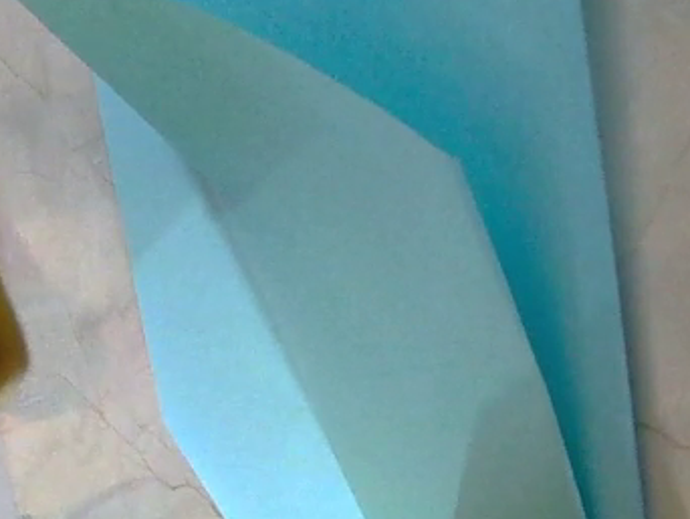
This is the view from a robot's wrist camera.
Which of the point at (374, 283) and the point at (582, 83) is the camera farther from? the point at (374, 283)
Distance of the paper @ (358, 261) from the lens? Measure in millimeters. around 86 mm
So how far away from us is the point at (576, 158) in this picture? Measure in millimeters. around 62 mm
Along the viewing direction, how far away is the point at (456, 249)? Measure in millimeters. around 73 mm
What distance is the point at (410, 392) from the camera at? Measure in millimeters. around 84 mm
between the point at (654, 338) and the point at (69, 305) which is further from camera the point at (69, 305)
